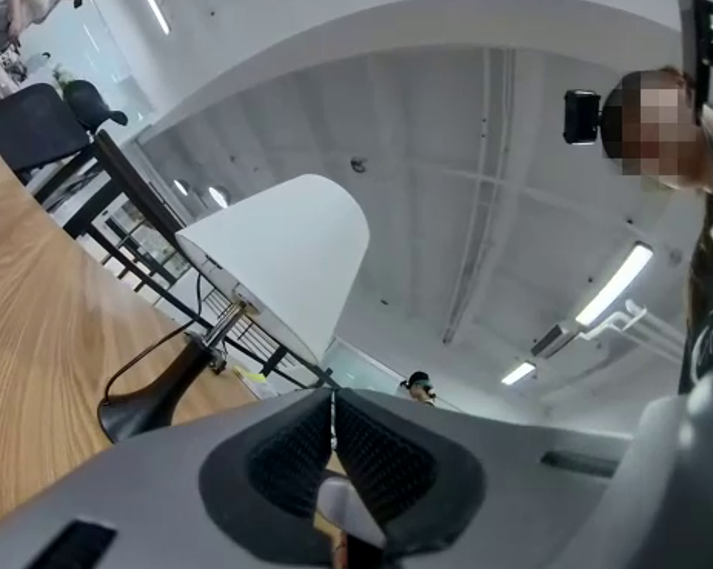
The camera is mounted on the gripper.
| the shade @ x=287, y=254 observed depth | 0.20 metres |
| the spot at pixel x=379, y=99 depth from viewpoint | 2.18 metres |
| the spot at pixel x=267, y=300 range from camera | 0.17 metres |
